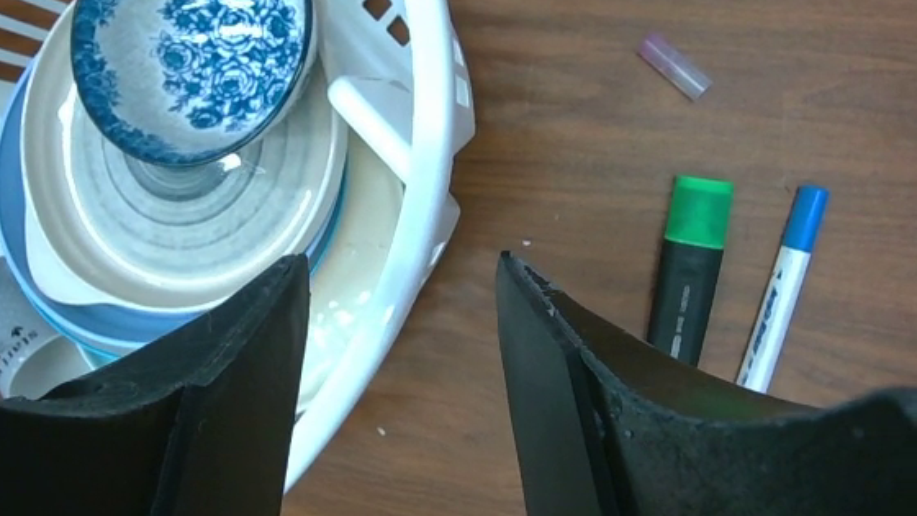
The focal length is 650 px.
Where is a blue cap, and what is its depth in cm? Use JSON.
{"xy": [809, 203], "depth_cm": 29.7}
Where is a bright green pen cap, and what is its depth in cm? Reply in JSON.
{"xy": [700, 207], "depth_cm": 30.6}
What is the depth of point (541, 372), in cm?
9.8
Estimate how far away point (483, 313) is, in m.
0.356
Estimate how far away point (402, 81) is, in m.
0.354
